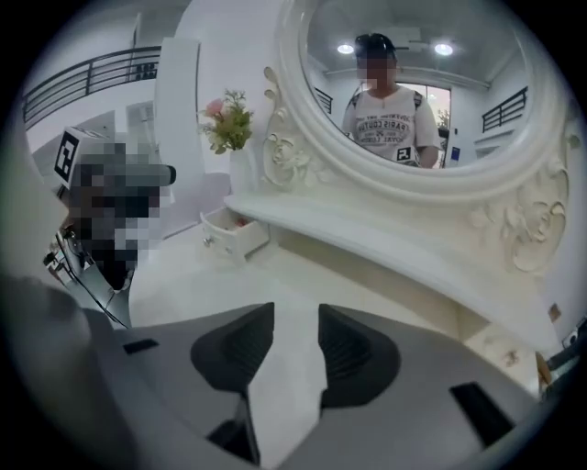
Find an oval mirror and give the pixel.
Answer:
[422, 93]

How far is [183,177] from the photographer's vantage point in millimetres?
703

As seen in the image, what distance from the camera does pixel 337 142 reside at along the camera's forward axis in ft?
0.673

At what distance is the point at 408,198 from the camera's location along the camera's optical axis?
17.3 cm

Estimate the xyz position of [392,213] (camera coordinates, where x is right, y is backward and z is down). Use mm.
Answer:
(166, -204, -37)

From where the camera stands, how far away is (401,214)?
194 mm

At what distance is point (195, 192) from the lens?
30.74 inches

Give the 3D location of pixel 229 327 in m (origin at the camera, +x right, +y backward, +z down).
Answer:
(-0.036, -0.064, 0.051)

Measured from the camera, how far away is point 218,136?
28.3 centimetres

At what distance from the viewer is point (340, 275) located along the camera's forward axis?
0.753 feet

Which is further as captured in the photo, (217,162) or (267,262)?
(217,162)

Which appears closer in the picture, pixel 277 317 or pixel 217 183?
pixel 277 317

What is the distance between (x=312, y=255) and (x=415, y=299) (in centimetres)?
20.3

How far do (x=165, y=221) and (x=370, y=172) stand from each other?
108.4cm

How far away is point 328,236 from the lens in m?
0.179

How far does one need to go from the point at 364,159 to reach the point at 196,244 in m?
0.420

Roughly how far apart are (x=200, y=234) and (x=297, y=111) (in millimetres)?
398

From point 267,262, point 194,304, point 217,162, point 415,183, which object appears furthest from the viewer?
point 217,162
